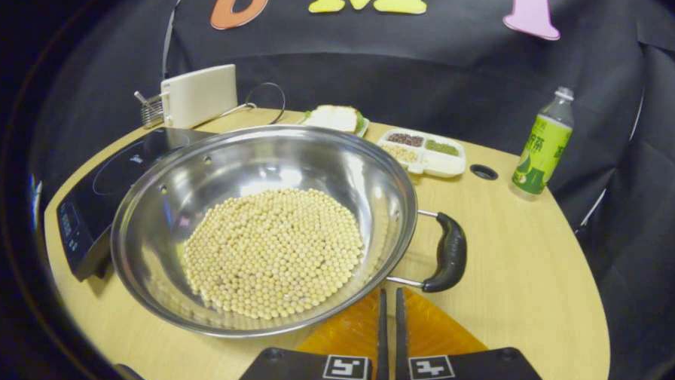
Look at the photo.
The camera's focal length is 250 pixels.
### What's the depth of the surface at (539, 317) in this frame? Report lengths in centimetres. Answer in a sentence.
The distance between the lens and the surface at (539, 317) is 13.3 cm.

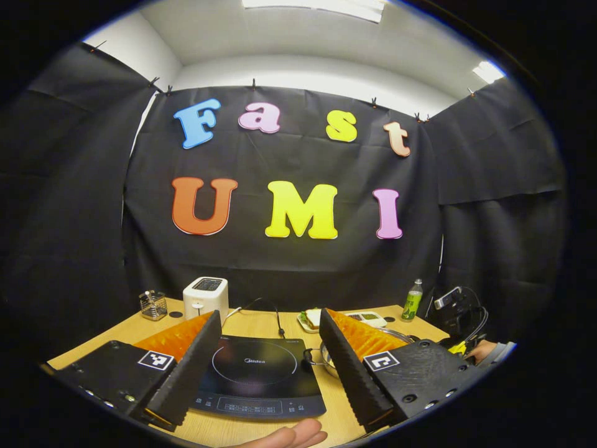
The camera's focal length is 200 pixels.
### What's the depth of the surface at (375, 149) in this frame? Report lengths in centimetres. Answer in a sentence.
The distance between the lens and the surface at (375, 149) is 101.6 cm.

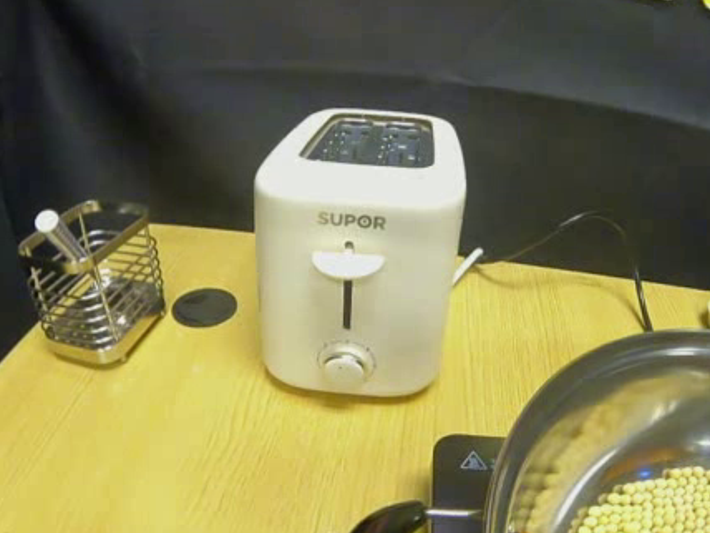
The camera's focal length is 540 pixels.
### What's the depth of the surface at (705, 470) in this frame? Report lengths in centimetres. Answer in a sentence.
The distance between the lens and the surface at (705, 470) is 19.0 cm.

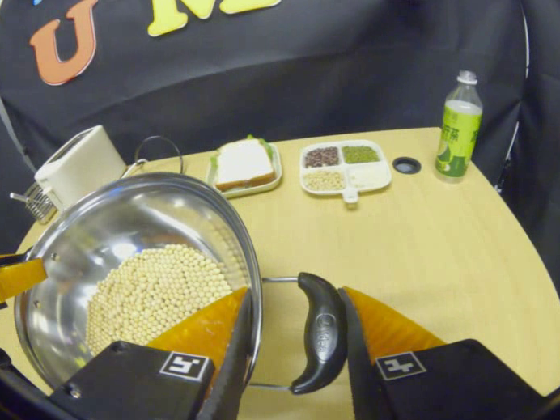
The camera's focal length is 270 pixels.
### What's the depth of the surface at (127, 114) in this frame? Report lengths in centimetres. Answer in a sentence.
The distance between the lens and the surface at (127, 114) is 62.5 cm.

